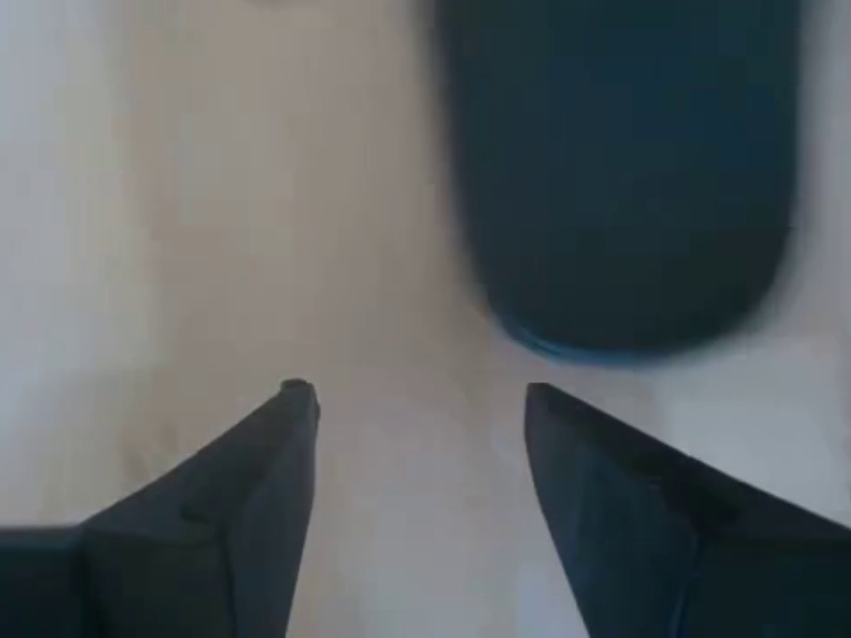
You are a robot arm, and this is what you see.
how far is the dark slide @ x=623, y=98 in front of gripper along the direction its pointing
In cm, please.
About 6.8 cm.
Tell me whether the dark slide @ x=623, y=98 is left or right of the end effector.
For the dark slide @ x=623, y=98, it's right.
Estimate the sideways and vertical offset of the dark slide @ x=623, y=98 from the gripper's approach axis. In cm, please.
Go 5.5 cm to the right and 5.7 cm up.
